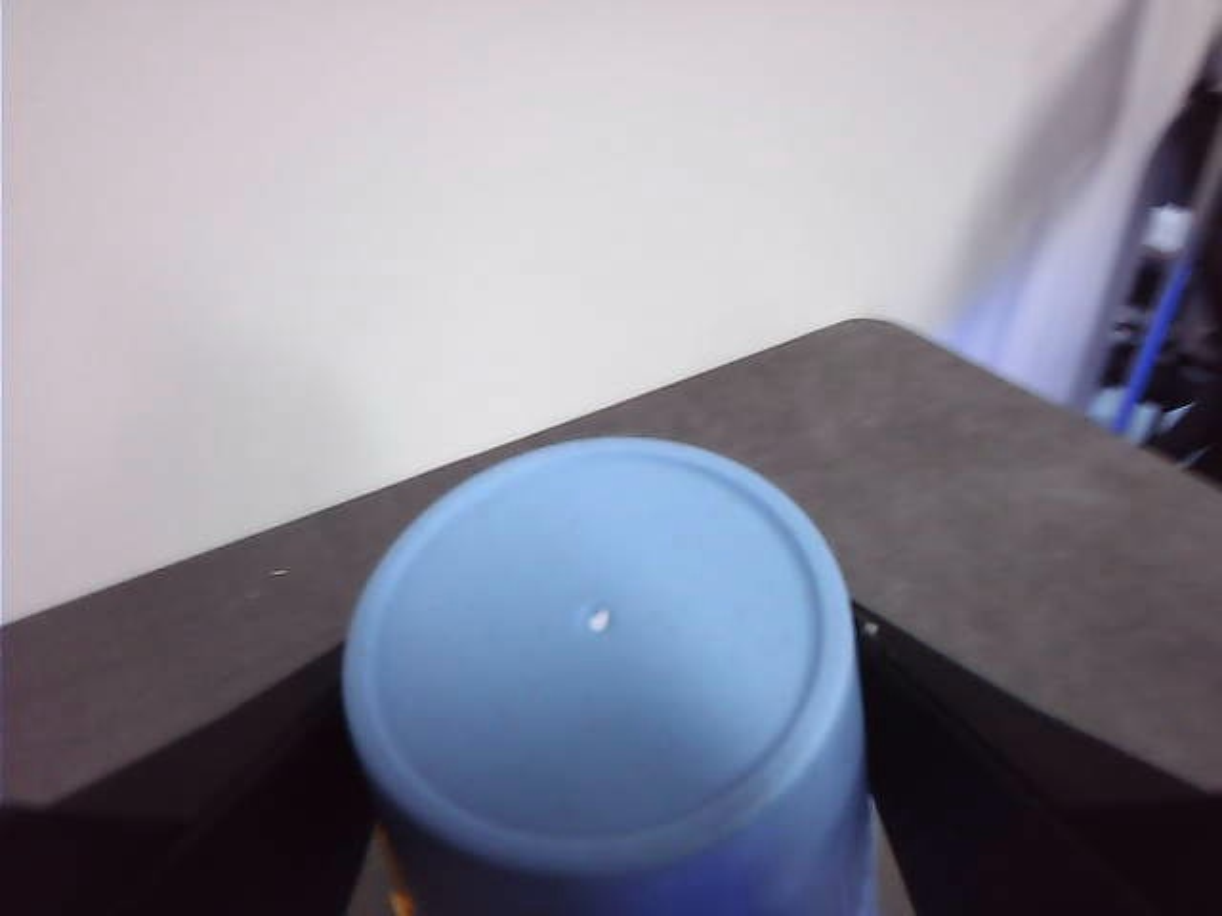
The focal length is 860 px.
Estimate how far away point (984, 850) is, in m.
0.091
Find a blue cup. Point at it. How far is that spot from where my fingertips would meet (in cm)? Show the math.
Where the fingertips would meet: at (624, 634), depth ≈ 13.3 cm
Blue cup: at (604, 697), depth ≈ 9.0 cm
Forward = object depth − fingertip depth = 9.0 − 13.3 = -4.3 cm
Right of the fingertips ≈ -0.2 cm
Down from the fingertips ≈ -0.2 cm
Straight-line distance = √(forward² + right² + down²) = √((-4.3)² + (-0.2)² + (-0.2)²) = 4.3 cm
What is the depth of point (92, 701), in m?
0.611
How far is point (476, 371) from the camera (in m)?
0.770
